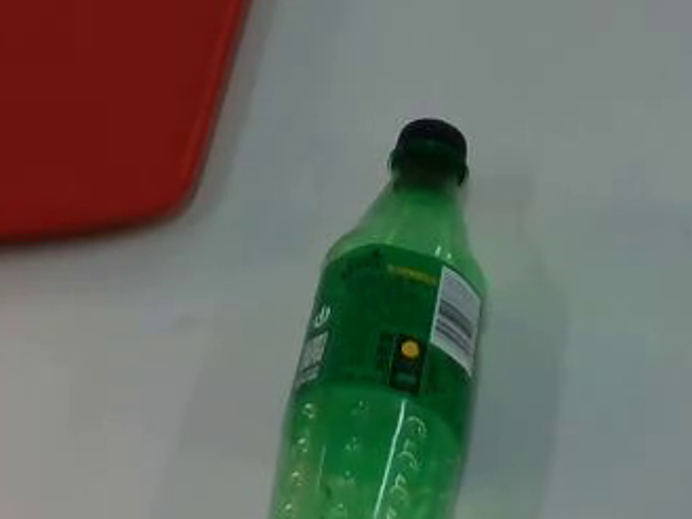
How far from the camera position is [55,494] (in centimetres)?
46.7

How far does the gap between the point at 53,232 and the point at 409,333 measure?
0.194m

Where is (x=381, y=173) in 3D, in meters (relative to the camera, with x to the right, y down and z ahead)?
(0.015, -0.037, 0.552)

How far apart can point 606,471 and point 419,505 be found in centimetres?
8.0

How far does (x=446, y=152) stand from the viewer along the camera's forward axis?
19.53 inches

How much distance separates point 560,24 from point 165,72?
18.7 cm

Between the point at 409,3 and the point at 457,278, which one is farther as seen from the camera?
the point at 409,3

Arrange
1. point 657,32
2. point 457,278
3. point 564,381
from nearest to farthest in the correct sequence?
point 457,278
point 564,381
point 657,32

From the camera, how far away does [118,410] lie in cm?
48.7

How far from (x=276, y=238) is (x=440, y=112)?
9.9cm

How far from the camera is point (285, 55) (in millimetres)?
611

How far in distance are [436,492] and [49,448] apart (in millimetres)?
155

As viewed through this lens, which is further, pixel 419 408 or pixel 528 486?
pixel 528 486

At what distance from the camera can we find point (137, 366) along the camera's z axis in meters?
0.500

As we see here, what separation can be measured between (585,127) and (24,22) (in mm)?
281

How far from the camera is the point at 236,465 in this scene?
464mm

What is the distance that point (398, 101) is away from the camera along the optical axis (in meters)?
0.580

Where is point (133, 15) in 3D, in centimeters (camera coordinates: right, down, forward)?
(-10.3, -11.9, 63.8)

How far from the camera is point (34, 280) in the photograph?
535 millimetres

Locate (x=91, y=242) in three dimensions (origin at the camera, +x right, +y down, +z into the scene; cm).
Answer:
(-10.6, -0.7, 54.6)

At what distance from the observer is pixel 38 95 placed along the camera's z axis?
0.607m

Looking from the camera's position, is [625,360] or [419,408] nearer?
[419,408]

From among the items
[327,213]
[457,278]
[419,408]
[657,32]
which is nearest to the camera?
[419,408]
